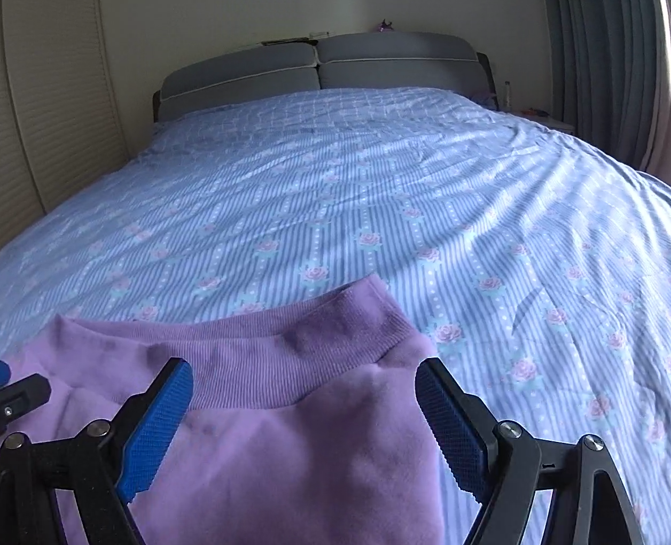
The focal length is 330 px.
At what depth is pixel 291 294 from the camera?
272 millimetres

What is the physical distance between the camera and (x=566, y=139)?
0.811 m

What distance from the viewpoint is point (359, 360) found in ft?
0.602

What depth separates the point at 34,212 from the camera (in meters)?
1.061

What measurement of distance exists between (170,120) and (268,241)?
61.30 inches

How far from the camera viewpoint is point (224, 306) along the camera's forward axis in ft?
0.872

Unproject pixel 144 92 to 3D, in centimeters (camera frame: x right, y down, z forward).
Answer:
(-120.7, -117.8, 163.7)

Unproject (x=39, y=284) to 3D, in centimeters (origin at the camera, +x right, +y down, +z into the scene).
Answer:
(-42.9, 1.9, 33.8)

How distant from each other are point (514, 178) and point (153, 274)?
1.750ft

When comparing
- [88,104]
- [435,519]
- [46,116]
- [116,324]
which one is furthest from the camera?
[88,104]

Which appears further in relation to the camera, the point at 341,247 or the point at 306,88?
the point at 306,88

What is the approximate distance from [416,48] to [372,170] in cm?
136.6

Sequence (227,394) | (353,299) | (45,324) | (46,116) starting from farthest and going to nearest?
1. (46,116)
2. (45,324)
3. (353,299)
4. (227,394)

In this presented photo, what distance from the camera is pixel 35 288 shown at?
0.330m

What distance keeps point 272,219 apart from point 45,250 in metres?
0.458

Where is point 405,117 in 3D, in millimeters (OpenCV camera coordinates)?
(251, -534, 1039)

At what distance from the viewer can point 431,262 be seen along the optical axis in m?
0.285

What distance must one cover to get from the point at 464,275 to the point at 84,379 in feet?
1.054

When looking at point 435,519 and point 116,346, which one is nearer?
point 435,519

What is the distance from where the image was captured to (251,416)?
0.163m

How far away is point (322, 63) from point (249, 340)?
1.656m

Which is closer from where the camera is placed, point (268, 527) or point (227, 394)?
point (268, 527)

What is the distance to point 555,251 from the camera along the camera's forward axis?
11.46 inches
